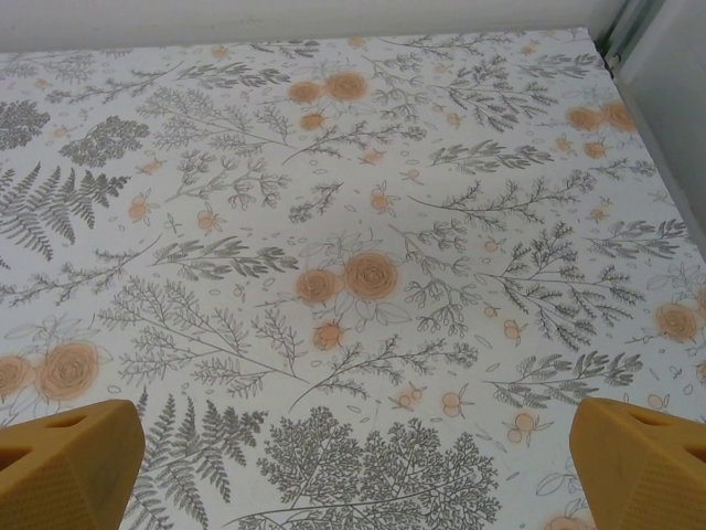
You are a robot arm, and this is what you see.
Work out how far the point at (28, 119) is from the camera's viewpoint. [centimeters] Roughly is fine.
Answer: 39 centimeters.
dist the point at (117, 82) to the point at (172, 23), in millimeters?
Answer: 113 millimeters.
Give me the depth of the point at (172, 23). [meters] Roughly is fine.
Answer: 0.48 meters.
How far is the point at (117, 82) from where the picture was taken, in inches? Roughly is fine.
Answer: 16 inches.
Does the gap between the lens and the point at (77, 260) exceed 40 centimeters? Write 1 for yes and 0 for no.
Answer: 0
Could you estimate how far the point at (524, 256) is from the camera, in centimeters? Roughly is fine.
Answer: 33 centimeters.
